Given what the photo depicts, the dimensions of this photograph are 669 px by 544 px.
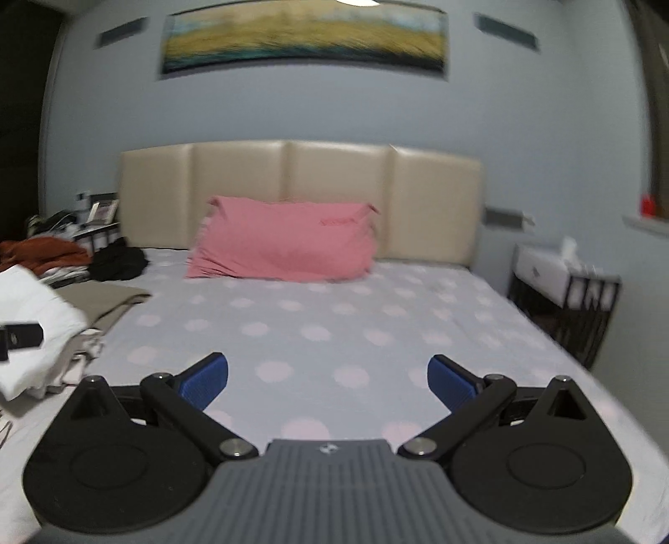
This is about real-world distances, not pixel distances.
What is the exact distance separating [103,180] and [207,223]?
89.2 centimetres

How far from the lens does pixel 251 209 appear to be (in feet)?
4.07

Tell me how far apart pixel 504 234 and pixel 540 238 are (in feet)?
0.84

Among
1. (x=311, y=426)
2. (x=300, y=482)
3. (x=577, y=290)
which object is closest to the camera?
(x=300, y=482)

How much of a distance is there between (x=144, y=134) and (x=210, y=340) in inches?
53.48

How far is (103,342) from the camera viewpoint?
59.7cm

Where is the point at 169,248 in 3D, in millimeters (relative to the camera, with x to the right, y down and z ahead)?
(-797, -159, 1452)

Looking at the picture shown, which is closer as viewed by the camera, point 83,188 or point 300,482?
point 300,482

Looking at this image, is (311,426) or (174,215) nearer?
(311,426)

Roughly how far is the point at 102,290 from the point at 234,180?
800 mm

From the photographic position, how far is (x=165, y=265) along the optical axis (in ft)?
3.85

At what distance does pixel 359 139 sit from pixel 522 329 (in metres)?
1.08

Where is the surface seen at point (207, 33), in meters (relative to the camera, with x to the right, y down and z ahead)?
(-0.633, -1.311, 1.183)

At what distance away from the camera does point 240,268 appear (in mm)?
1133

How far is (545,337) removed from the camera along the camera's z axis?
0.73 meters

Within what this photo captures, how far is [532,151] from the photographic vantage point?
51.10 inches

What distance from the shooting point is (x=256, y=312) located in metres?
0.83

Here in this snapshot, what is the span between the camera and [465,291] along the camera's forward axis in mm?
1052

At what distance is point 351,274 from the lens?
1.15 meters

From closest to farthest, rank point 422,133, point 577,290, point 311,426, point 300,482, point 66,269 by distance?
point 300,482, point 311,426, point 66,269, point 577,290, point 422,133

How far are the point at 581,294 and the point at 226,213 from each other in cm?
157.0

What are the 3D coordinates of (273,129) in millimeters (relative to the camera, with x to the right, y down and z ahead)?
(-249, -715, 1353)

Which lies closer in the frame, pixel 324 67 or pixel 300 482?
pixel 300 482
